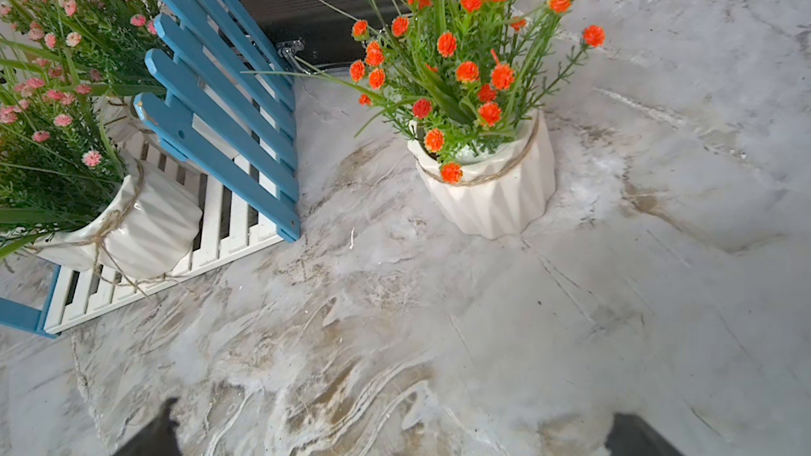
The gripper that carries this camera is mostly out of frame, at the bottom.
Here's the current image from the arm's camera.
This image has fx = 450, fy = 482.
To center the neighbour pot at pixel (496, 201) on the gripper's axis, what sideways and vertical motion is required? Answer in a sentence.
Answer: The in-plane displacement from the gripper axis to the neighbour pot at pixel (496, 201) amounts to 60 millimetres to the right and 45 millimetres down.
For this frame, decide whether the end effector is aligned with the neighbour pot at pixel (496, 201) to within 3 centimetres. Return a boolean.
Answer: False
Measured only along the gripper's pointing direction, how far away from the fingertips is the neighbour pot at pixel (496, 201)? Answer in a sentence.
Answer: The approach depth from the fingertips to the neighbour pot at pixel (496, 201) is about 183 millimetres.
